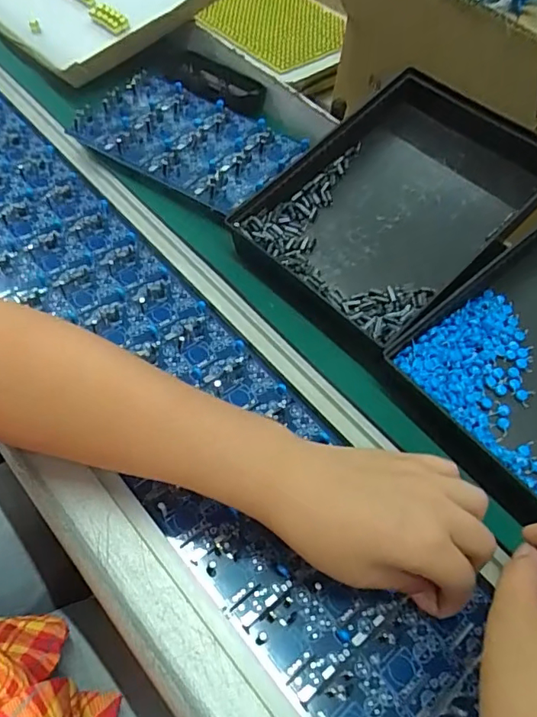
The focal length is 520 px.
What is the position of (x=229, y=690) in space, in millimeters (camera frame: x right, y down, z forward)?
(-21, 175, 260)

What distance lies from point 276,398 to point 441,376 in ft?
0.385

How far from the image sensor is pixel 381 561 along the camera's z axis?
10.41 inches

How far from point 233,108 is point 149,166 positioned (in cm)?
11.5

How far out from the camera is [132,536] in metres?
0.303

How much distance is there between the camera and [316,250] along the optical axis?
44.0cm

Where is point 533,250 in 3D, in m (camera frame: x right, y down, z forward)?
(0.206, -0.082, 0.414)

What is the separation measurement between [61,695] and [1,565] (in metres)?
0.205

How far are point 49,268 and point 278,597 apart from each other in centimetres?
31.7

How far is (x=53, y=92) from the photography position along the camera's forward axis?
1.766 feet

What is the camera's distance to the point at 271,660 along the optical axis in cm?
28.1

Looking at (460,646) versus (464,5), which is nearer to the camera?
(460,646)

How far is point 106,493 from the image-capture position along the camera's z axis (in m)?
0.320

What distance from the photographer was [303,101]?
517mm

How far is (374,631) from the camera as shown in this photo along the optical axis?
0.297 m

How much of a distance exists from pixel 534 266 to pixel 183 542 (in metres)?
0.338

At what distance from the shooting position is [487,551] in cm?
28.1

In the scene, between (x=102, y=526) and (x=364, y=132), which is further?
(x=364, y=132)

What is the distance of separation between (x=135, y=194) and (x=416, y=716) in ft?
1.467

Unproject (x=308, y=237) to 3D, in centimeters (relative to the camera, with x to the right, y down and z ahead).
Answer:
(3.3, -10.1, 44.4)

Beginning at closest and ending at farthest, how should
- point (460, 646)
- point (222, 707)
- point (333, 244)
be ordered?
point (222, 707) → point (460, 646) → point (333, 244)

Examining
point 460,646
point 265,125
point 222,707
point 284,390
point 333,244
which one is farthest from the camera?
point 265,125
